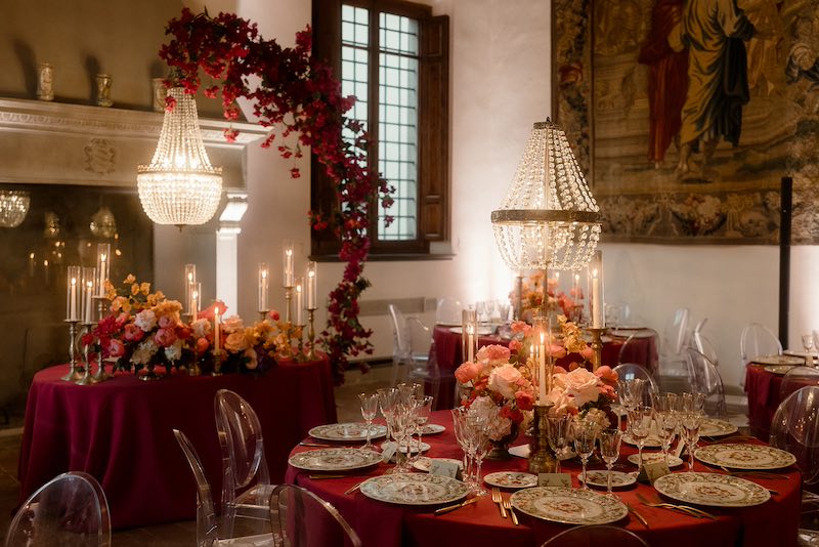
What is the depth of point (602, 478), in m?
2.953
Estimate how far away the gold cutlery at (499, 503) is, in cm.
277.4
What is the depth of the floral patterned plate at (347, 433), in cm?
361.3
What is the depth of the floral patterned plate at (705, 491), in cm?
280.3
